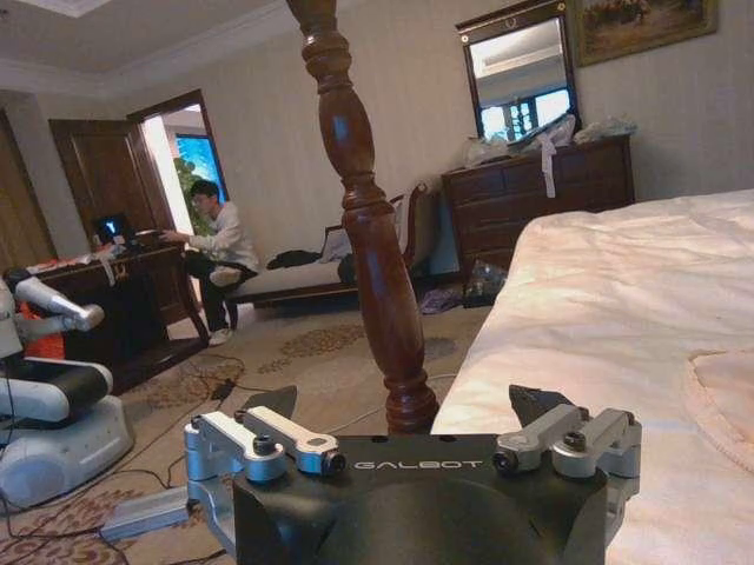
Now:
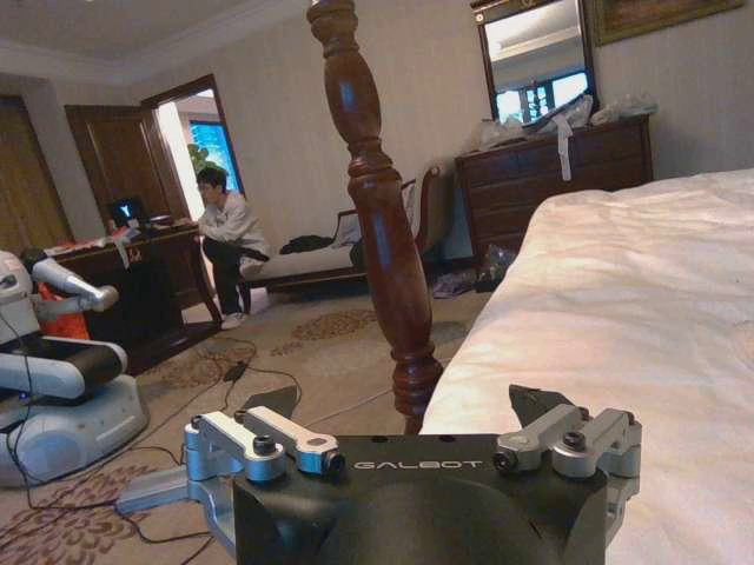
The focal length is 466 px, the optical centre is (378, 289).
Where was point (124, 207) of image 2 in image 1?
[109, 223]
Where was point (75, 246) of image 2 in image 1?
[59, 263]
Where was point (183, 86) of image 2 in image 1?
[170, 101]
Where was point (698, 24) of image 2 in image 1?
[673, 48]
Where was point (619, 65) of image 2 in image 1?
[600, 86]
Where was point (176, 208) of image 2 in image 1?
[161, 221]
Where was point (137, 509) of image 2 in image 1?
[123, 536]
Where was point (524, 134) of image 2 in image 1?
[509, 152]
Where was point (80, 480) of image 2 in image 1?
[63, 506]
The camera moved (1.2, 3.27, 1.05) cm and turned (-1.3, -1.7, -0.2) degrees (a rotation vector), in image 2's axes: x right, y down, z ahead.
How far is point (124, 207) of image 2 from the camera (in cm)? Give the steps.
Match in image 1: (109, 223)
Lens distortion: small
Without the rotation = (109, 223) rotated by (1.3, 1.7, 0.2) degrees = (126, 212)
Shift in y = 212 − 207 = 5 px, too small to triangulate
Depth by eye ≈ 299.2 cm
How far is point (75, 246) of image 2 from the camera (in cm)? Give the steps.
Match in image 1: (59, 263)
Lens distortion: small
Without the rotation = (59, 263) rotated by (1.3, 1.7, 0.2) degrees = (79, 252)
Shift in y = 252 − 246 = 6 px, too small to triangulate
Depth by eye ≈ 256.6 cm
